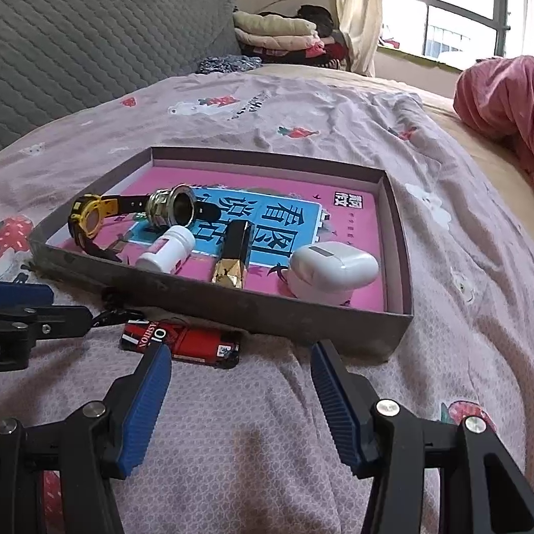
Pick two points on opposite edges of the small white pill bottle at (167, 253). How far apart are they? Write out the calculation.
Physical size ~ 2.6 cm
Edge pixels: (155, 241), (180, 266)
Apparent size = sqrt((180 - 155)**2 + (266 - 241)**2) = 35 px
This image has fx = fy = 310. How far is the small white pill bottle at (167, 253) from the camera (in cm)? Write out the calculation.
Distance from the camera = focal length * physical size / apparent size = 310 * 2.6 / 35 = 23.0 cm
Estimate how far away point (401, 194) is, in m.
0.324
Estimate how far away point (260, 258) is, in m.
0.245
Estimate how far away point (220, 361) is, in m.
0.185
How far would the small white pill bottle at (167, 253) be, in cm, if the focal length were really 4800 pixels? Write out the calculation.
Distance from the camera = focal length * physical size / apparent size = 4800 * 2.6 / 35 = 356.6 cm
